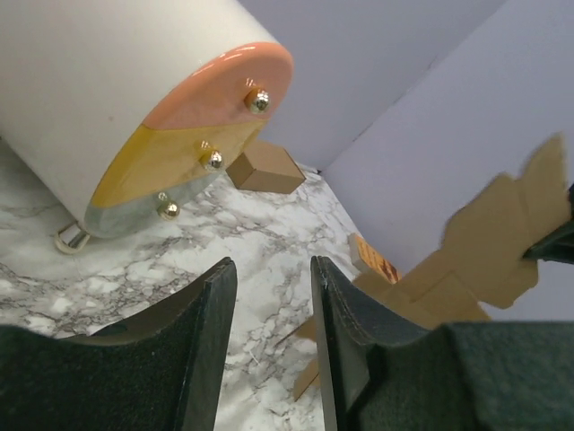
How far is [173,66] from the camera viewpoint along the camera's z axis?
218 millimetres

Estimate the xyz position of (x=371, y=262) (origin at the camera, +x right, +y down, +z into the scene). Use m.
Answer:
(0.187, 0.097, 0.806)

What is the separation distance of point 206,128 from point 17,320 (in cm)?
20.5

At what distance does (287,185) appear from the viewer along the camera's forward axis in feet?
2.396

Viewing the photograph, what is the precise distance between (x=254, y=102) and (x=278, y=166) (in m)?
0.393

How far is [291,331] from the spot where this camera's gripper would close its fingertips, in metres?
0.361

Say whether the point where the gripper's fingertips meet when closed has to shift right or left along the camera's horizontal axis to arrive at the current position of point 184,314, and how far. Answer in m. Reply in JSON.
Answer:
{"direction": "left", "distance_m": 0.018}

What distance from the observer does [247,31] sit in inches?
10.01

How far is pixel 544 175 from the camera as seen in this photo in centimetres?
31.4

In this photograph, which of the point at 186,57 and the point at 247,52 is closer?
the point at 186,57

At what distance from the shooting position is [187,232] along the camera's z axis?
0.462 m

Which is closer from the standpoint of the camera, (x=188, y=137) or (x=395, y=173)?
(x=188, y=137)

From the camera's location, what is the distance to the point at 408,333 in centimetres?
7.0

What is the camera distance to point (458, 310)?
39.4cm

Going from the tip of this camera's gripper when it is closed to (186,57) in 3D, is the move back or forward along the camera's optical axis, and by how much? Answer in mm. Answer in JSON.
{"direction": "forward", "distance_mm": 72}

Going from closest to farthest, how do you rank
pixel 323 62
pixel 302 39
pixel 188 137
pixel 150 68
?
pixel 150 68, pixel 188 137, pixel 302 39, pixel 323 62

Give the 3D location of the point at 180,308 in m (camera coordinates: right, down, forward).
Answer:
(-0.028, 0.022, 0.088)

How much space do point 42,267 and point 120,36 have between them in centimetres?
20.6

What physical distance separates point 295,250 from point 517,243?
0.351 metres

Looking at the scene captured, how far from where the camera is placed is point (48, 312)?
282mm

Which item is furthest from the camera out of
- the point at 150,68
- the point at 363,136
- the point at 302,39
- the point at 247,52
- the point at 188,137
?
the point at 363,136

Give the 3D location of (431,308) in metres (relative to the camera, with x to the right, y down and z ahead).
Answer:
(0.143, 0.089, 0.353)

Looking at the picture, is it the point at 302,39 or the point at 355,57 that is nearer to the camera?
the point at 302,39

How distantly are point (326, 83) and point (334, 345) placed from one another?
749 mm

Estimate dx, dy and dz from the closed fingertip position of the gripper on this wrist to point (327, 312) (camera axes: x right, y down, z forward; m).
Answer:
(0.018, 0.008, -0.048)

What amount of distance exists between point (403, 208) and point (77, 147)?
82.9cm

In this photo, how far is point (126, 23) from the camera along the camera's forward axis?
0.220 m
